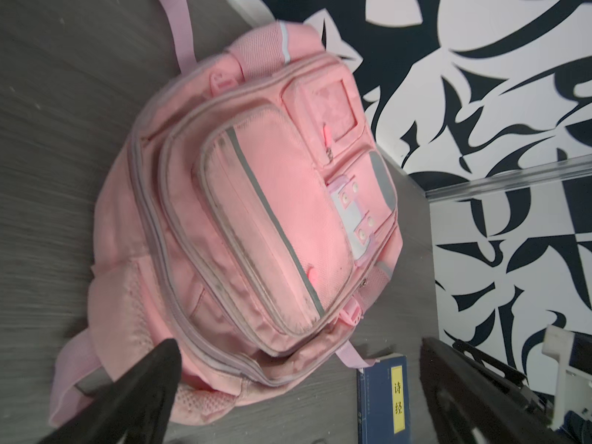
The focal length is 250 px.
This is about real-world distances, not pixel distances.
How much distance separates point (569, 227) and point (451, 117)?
39.3 cm

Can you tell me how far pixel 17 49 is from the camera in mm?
173

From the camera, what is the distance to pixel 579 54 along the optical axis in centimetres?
38.8

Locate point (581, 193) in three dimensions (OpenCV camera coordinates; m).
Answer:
(0.684, -0.065, 0.592)

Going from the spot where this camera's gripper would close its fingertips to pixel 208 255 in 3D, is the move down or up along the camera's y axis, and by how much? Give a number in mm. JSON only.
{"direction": "up", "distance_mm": 22}

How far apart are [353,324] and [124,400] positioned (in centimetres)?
32.1

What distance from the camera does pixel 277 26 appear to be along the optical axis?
298 mm

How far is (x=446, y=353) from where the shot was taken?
0.09m

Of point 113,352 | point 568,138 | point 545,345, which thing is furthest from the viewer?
point 568,138

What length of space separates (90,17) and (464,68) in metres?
0.53

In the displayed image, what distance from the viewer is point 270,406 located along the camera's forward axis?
0.920ft

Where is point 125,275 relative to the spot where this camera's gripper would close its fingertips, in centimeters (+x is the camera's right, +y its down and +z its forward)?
(-10.9, -1.6, 6.5)

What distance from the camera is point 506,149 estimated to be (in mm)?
603

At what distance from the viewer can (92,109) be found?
0.20 metres

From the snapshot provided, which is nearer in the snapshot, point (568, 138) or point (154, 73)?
point (154, 73)

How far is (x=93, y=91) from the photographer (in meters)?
0.20

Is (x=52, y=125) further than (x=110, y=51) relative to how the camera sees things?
No

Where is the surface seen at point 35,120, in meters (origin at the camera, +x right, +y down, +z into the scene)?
(-0.187, -0.068, 0.175)

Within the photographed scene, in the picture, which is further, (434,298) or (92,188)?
(434,298)

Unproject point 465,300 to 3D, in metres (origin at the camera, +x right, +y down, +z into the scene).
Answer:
(0.470, 0.203, 0.697)

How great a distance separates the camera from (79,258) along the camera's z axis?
18.3 cm

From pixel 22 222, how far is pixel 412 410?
63.9cm

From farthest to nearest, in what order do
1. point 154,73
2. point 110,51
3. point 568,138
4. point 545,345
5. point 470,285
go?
point 470,285
point 568,138
point 545,345
point 154,73
point 110,51

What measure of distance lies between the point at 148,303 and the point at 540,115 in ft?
2.41

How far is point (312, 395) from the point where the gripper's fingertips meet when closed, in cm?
28.0

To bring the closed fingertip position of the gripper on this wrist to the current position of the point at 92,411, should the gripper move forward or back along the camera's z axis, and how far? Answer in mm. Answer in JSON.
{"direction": "back", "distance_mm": 33}

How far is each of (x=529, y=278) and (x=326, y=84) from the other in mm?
673
